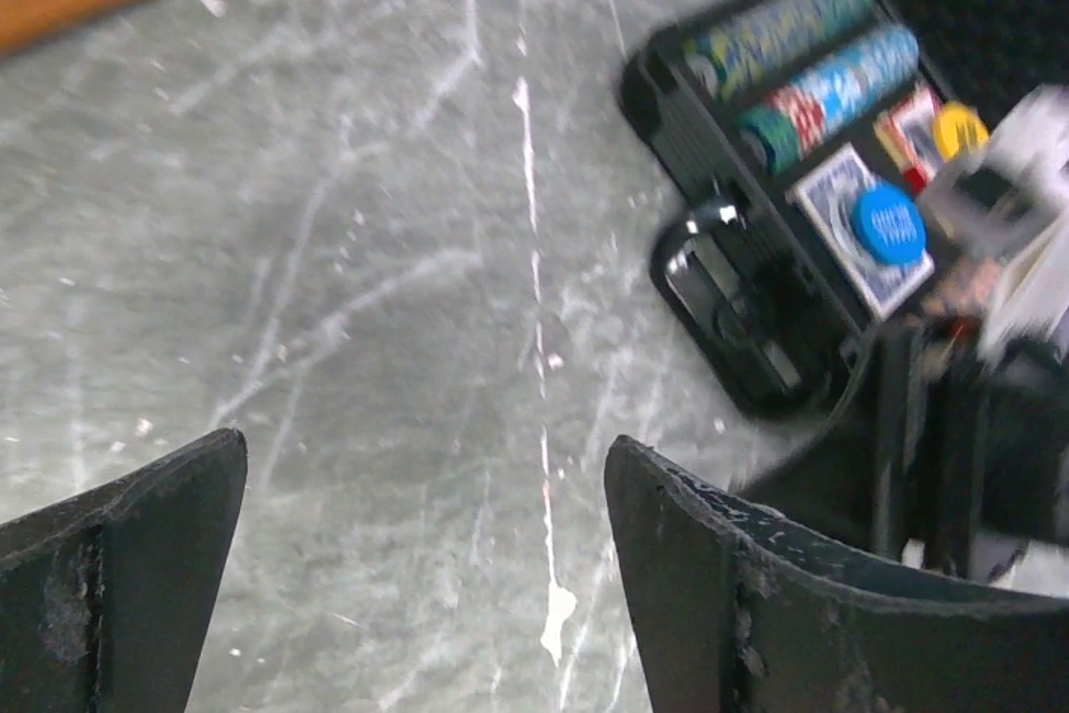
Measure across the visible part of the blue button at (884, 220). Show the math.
Physical span ≈ 4.9 cm
Edges: (868, 187), (907, 265)
Span in the image = √((907 - 868)² + (265 - 187)²) = 87 px
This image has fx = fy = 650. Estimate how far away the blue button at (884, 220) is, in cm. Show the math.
Depth = focal length · physical span / span in the image = 650 · 4.9 / 87 = 36.6 cm
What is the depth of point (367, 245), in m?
0.334
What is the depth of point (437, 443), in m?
0.321
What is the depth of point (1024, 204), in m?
0.206
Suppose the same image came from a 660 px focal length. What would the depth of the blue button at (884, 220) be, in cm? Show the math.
Depth = focal length · physical span / span in the image = 660 · 4.9 / 87 = 37.2 cm
